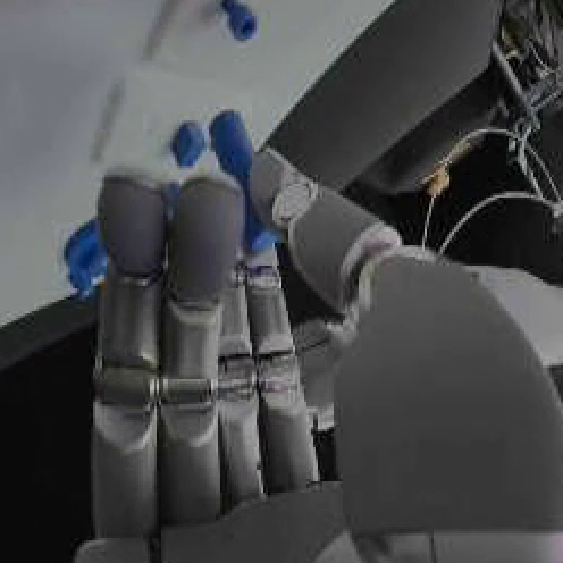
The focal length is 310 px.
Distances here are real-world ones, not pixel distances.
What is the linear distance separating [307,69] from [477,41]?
32.4cm

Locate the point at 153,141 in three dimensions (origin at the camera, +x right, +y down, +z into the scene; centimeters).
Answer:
(-8.8, -7.6, 19.2)

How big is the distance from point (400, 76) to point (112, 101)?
33.3 centimetres

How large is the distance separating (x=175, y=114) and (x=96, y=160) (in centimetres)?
5.6

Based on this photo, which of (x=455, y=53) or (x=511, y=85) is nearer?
(x=455, y=53)

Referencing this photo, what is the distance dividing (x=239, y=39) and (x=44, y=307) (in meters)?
0.275

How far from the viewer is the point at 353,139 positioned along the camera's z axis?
0.448 meters

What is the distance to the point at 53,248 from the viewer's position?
0.666 ft

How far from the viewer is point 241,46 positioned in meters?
0.167

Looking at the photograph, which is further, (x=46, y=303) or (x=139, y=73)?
(x=46, y=303)

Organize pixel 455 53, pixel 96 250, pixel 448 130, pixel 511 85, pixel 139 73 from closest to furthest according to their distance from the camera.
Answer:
pixel 139 73 → pixel 96 250 → pixel 455 53 → pixel 511 85 → pixel 448 130

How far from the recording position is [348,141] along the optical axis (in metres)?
0.446

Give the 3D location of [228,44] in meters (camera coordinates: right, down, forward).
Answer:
(-0.033, -0.111, 0.159)

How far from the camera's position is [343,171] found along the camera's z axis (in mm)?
566

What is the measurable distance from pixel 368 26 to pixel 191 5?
0.163 metres

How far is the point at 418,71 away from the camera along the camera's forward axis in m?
0.349

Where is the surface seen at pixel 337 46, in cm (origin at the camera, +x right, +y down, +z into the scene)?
(4.2, -15.6, 22.3)

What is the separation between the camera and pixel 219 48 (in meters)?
0.158

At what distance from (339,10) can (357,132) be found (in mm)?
264

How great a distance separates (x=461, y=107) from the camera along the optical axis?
1073mm

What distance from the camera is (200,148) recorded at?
195 mm

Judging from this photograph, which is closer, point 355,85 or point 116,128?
point 116,128

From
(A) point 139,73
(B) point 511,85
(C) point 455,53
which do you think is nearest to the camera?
(A) point 139,73
